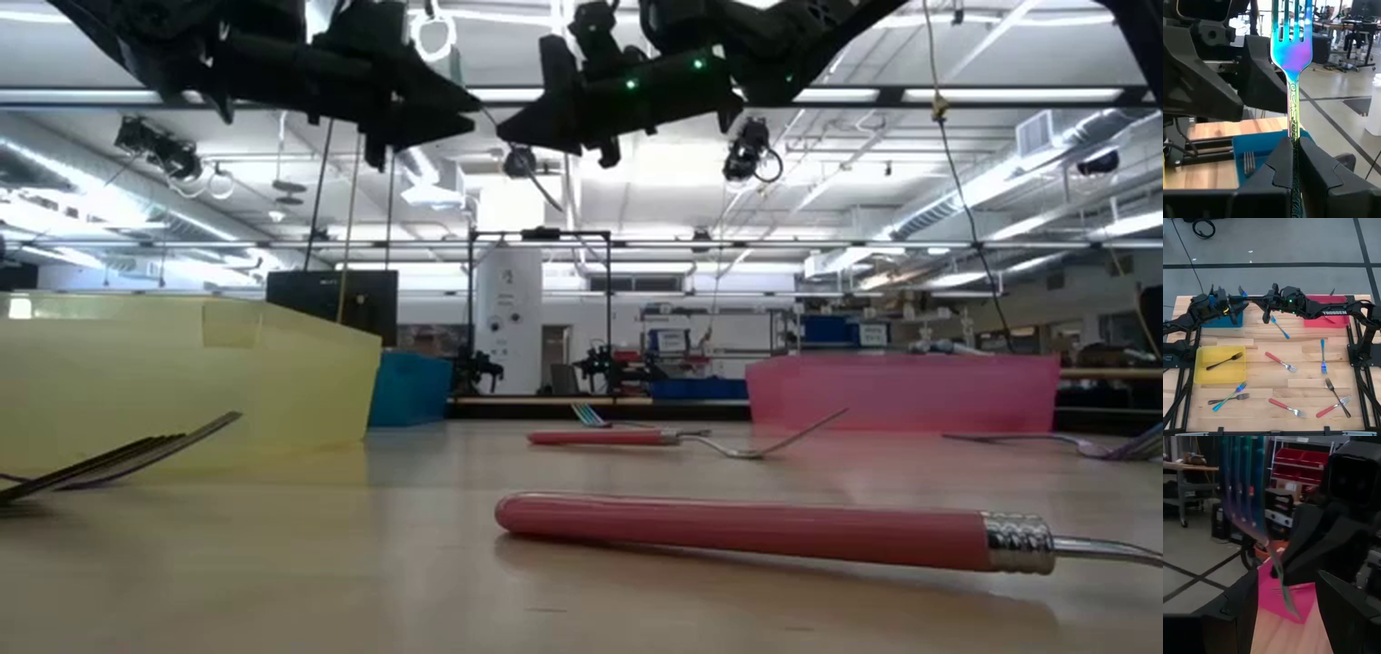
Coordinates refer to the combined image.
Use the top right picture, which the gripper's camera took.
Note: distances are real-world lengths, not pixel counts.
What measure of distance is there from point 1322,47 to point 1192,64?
484.1cm

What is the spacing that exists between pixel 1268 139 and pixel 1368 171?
5.008 ft

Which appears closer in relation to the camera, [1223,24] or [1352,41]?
[1223,24]

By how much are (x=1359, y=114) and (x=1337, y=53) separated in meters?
2.850

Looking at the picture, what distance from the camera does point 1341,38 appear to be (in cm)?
537.3

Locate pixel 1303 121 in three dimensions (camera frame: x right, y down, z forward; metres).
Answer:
(0.361, 0.142, 2.425)

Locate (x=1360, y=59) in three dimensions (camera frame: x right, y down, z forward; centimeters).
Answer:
(211.7, -118.9, 493.9)

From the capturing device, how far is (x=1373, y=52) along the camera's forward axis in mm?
5553

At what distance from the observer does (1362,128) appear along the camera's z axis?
7.668ft

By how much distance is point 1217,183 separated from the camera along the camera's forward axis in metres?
0.446

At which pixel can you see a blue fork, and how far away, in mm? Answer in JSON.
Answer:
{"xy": [1291, 53], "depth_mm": 111}

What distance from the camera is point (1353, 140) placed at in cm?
212.0

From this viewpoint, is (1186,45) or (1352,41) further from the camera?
(1352,41)

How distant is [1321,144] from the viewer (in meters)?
2.043

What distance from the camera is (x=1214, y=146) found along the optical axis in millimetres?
535

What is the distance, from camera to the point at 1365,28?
4.516m

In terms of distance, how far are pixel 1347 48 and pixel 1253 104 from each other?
5.592m

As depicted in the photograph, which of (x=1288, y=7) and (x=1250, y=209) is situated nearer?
(x=1250, y=209)
